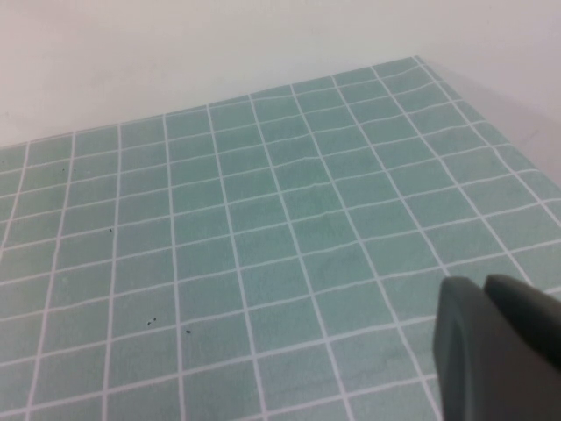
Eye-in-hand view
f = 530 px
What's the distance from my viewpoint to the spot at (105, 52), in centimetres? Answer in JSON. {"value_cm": 55.3}
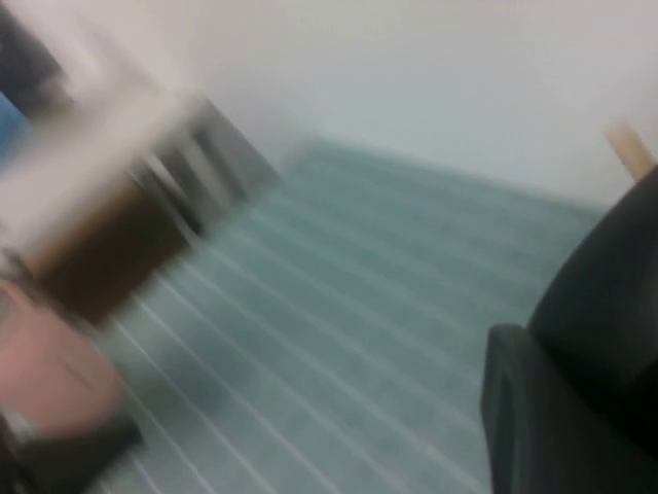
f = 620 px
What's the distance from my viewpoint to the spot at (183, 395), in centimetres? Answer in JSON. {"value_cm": 55.1}
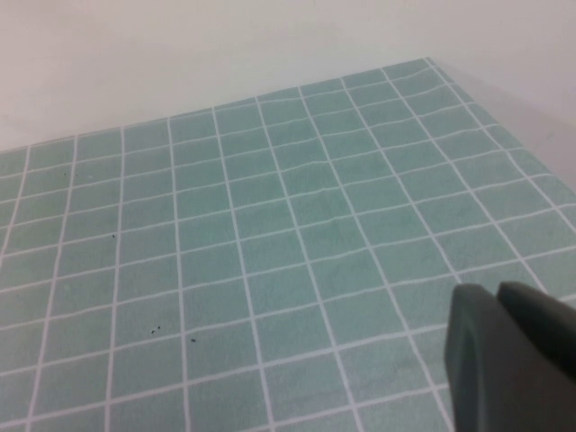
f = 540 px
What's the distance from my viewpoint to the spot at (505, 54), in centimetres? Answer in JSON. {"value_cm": 64.8}
